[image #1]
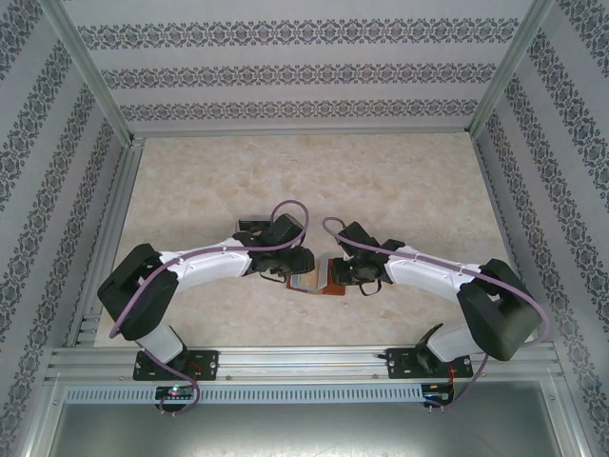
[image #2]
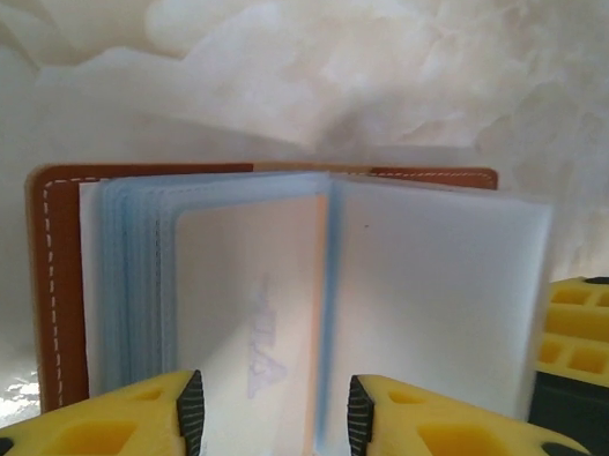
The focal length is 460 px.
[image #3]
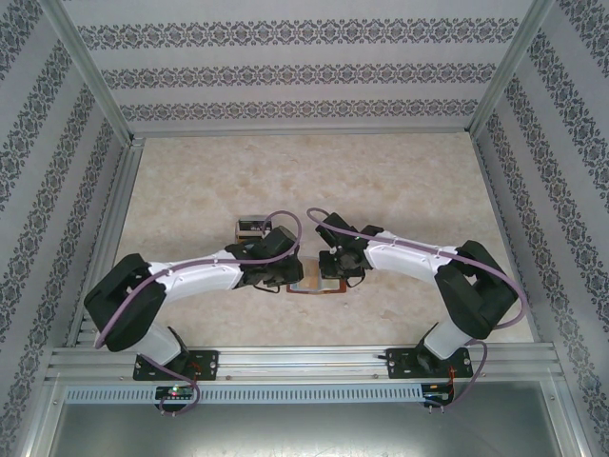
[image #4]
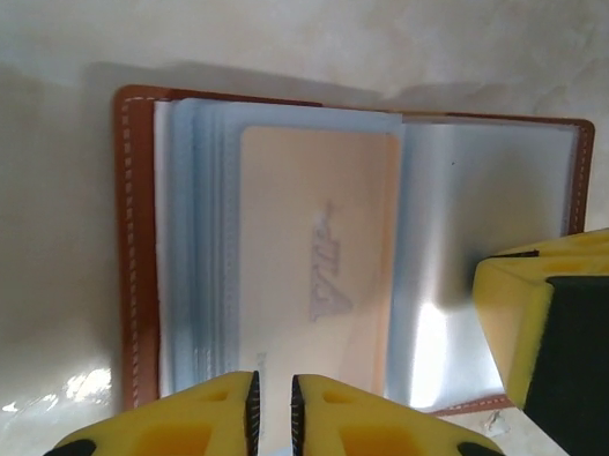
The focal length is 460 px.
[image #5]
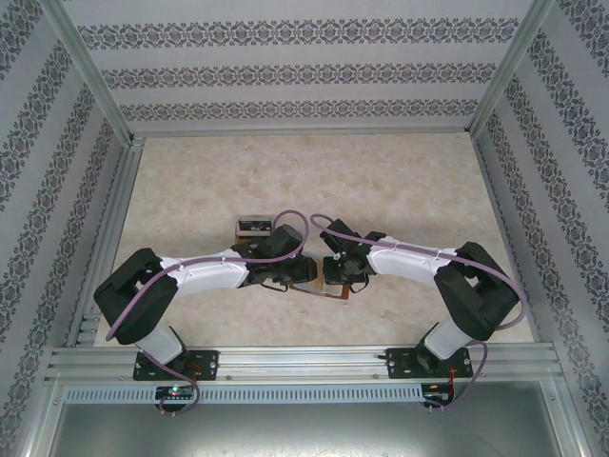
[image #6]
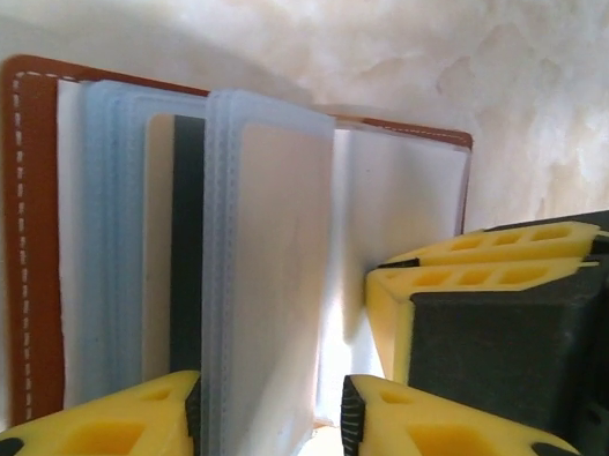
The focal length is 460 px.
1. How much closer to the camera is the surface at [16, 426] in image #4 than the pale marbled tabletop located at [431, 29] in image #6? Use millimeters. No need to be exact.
59
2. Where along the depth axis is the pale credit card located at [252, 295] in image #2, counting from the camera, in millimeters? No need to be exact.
112
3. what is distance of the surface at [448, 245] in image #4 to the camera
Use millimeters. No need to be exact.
143
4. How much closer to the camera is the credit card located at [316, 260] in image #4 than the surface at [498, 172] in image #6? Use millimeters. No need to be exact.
79
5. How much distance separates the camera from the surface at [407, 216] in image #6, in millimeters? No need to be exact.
160
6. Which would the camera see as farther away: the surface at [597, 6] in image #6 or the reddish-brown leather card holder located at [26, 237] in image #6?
surface at [597, 6] in image #6
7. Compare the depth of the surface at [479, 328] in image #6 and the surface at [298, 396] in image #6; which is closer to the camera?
surface at [479, 328] in image #6
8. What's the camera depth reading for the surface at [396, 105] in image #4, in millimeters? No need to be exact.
149
